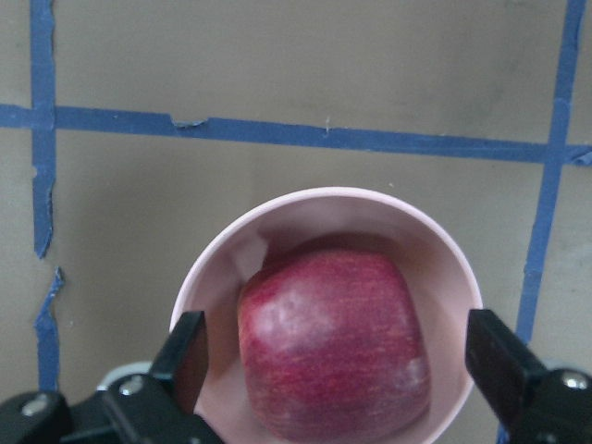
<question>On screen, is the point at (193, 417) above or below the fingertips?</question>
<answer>below</answer>
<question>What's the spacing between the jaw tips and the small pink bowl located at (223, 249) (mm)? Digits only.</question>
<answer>53</answer>
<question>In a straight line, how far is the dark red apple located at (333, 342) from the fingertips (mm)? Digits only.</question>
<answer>8</answer>
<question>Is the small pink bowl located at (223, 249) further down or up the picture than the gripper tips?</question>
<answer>up</answer>
